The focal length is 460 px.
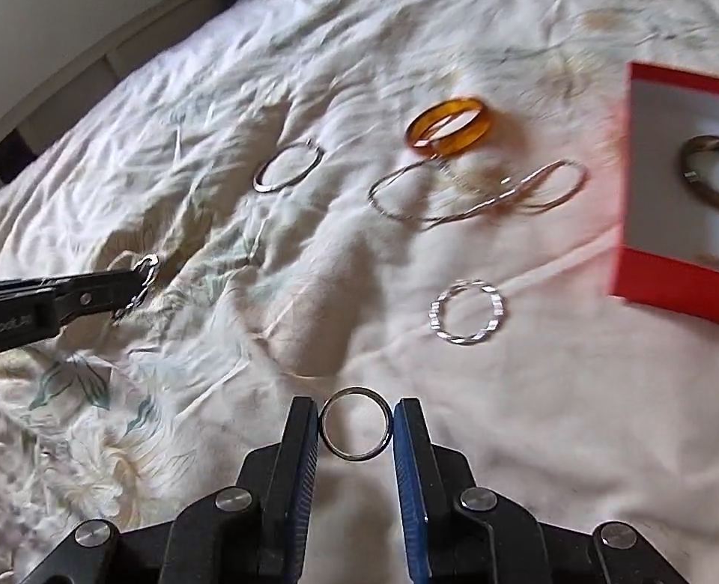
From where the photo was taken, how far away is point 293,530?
7.4 cm

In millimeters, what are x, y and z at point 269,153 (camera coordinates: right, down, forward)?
(-88, -137, 435)

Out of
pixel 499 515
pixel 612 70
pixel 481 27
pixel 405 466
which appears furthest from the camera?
pixel 481 27

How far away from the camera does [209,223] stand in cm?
38.6

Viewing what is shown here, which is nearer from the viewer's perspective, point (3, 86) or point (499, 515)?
point (499, 515)

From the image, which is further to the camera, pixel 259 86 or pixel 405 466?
pixel 259 86

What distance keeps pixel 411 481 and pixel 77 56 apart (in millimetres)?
1809

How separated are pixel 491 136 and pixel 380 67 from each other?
0.672 feet

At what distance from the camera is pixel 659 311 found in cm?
20.3

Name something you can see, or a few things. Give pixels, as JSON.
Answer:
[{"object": "thin silver bangle", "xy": [288, 165]}, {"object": "silver chain", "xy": [521, 190]}, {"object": "plain small ring", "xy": [357, 424]}, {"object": "amber bangle", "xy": [449, 128]}]

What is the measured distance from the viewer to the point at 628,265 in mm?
194

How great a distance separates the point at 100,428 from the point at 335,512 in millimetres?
163

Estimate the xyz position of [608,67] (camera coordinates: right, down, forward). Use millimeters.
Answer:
(236, -212, 353)

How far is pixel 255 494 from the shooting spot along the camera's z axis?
7.9cm

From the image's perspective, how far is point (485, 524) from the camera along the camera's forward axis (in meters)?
0.070

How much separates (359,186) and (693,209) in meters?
0.242

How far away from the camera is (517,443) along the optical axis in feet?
0.619

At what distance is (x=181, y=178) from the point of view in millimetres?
415
